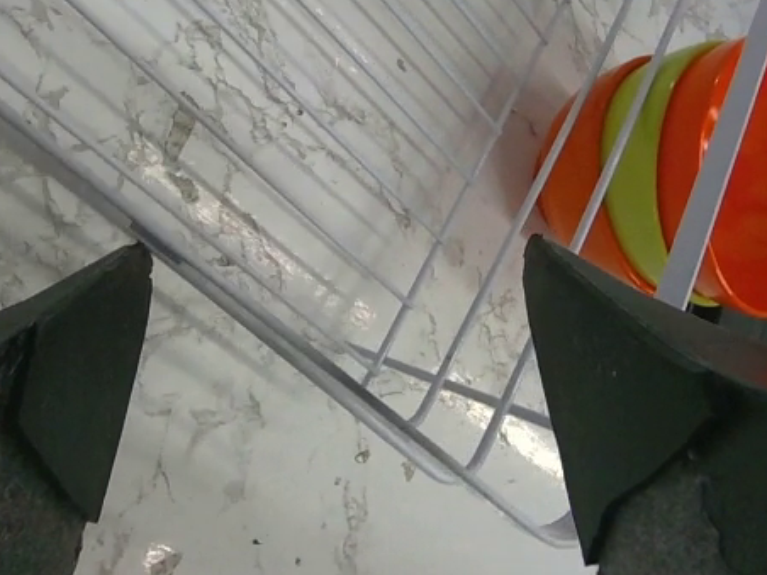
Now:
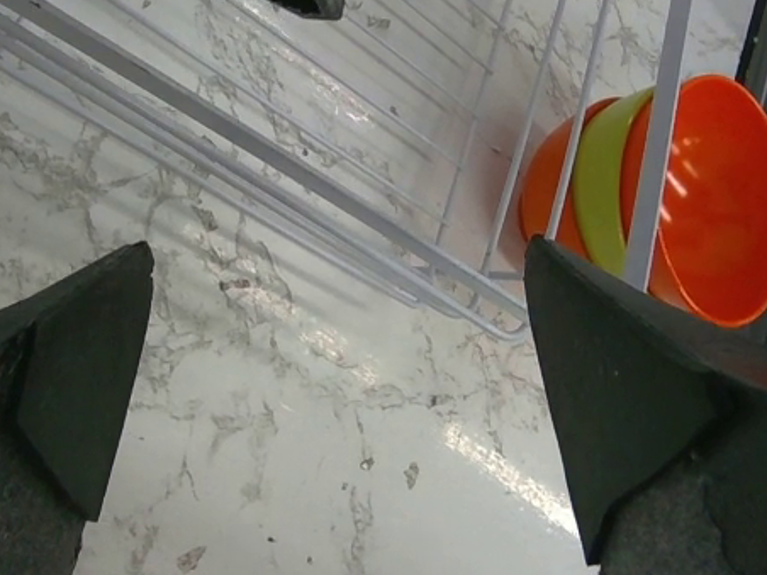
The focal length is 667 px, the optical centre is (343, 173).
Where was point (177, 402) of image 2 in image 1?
[151, 397]
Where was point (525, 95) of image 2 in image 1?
[545, 49]
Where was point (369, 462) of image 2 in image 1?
[364, 454]
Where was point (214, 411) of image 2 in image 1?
[193, 405]
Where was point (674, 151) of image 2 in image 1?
[714, 117]
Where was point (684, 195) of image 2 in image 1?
hidden
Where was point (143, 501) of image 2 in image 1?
[112, 506]
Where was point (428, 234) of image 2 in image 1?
[435, 204]
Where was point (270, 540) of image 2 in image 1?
[255, 542]
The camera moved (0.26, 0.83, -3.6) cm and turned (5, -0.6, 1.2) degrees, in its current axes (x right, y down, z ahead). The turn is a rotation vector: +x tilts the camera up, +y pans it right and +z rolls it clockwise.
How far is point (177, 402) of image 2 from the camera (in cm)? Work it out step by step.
Same point in image 1: (151, 397)
Lens distortion: small
With the camera's turn undone = (151, 397) rotated by (-5, 0.6, -1.2) degrees = (158, 467)
Shift in y = 467 − 402 = 65 px
Pixels from centre = 467 − 173 = 294 px
Depth = (focal length × move down − pixels from centre × move ahead) / shift = (667 × 0.83 − 294 × (-3.6)) / 65 = (553.61 − (-1058.4)) / 65 = 1612.01 / 65 = 24.8 cm
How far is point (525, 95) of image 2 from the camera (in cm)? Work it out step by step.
Same point in image 1: (545, 49)
Lens distortion: small
With the camera's turn undone = (545, 49) rotated by (-5, 0.6, -1.2) degrees = (548, 104)
Shift in x = 548 − 525 = 23 px
Pixels from centre = 548 − 343 = 205 px
Depth = (focal length × move right − pixels from centre × move ahead) / shift = (667 × 0.26 − 205 × (-3.6)) / 23 = (173.42 − (-738)) / 23 = 911.42 / 23 = 39.6 cm
